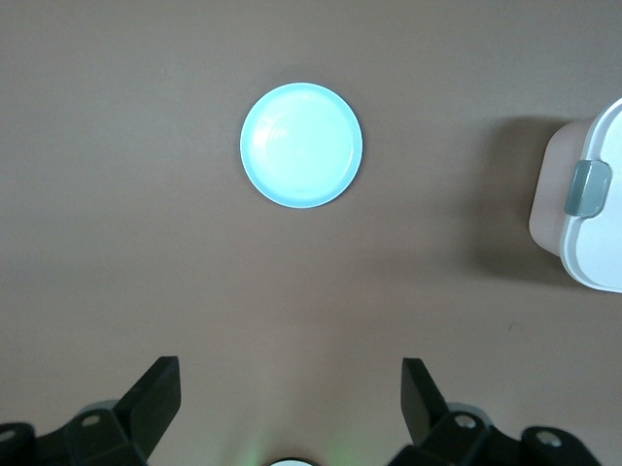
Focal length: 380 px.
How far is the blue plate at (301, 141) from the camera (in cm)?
57.0
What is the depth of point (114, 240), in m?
0.635
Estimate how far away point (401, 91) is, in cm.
56.6
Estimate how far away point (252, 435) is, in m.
0.701
